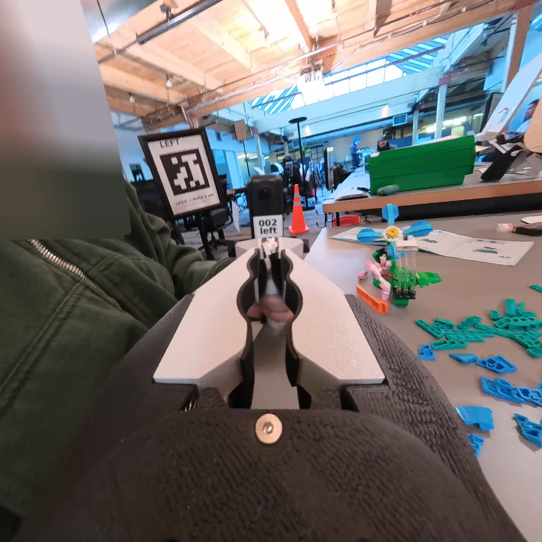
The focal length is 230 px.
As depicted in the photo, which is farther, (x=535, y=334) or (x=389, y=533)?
(x=535, y=334)

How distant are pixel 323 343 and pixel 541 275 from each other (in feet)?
1.491

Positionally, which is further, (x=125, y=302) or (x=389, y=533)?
(x=125, y=302)

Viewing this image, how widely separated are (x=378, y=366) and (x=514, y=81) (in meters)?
1.367

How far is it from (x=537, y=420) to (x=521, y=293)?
20.7 cm

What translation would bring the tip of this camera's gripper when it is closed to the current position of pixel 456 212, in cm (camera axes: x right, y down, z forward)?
(56.6, -16.4, 54.1)

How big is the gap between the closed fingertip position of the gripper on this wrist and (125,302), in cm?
17.6

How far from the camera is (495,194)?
61.3cm

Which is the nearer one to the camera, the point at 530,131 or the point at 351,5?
the point at 530,131

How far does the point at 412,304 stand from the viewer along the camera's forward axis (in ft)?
1.052

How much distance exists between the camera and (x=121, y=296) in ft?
0.762

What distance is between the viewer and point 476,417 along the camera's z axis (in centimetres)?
17.1

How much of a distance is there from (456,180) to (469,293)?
57.3 cm

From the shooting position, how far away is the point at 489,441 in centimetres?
16.2

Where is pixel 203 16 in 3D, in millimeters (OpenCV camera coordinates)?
(-1044, -3926, 3512)

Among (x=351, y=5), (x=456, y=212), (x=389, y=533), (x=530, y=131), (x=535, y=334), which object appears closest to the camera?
(x=389, y=533)

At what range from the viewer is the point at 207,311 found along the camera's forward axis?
87 mm

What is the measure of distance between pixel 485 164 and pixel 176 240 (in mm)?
2217

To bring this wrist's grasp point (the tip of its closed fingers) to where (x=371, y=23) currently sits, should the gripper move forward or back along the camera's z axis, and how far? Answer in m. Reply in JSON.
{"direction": "forward", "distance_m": 4.156}

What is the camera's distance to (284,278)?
0.130 meters

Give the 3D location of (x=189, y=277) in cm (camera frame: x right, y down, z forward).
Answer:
(-13.6, 1.2, 38.2)

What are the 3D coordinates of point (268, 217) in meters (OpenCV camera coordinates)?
(-0.003, -0.071, 0.303)

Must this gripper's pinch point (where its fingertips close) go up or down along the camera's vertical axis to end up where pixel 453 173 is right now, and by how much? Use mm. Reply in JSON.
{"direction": "up", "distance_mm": 284}

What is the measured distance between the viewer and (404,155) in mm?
709

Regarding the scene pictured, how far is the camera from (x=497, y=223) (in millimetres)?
551

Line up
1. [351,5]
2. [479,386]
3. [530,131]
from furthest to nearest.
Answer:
[351,5] > [530,131] > [479,386]

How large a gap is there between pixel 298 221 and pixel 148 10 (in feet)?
11.602
